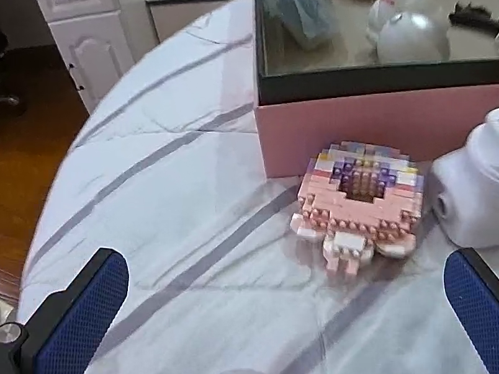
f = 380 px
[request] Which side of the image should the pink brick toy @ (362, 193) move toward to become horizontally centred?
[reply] left
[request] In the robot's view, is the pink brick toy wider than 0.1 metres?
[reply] No
